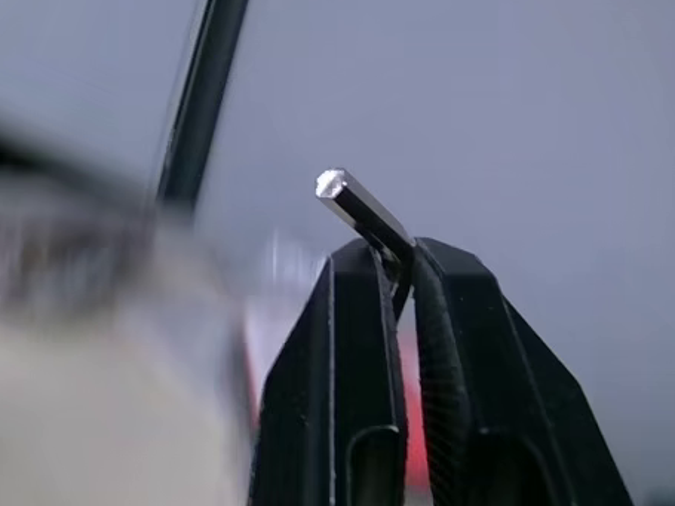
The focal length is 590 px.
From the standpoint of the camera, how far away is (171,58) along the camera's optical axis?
859 mm

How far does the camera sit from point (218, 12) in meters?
0.822

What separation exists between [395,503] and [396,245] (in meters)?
0.043

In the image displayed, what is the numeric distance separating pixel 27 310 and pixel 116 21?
521 millimetres

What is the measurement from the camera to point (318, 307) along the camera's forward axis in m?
0.078

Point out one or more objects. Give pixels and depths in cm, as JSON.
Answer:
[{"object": "loose hex key", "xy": [349, 199], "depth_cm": 9.1}]

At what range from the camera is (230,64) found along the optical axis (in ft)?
2.792

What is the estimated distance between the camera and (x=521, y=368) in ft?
0.223

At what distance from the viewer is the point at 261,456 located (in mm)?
62

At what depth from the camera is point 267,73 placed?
823 mm

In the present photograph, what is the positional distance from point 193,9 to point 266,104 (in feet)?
0.592

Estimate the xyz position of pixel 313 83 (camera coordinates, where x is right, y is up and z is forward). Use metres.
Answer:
(-0.033, 0.233, 0.796)

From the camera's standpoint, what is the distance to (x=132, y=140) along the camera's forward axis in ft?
3.028

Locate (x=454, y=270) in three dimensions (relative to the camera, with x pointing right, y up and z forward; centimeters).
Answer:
(1.6, -0.2, 8.1)

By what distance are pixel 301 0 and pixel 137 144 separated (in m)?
0.357
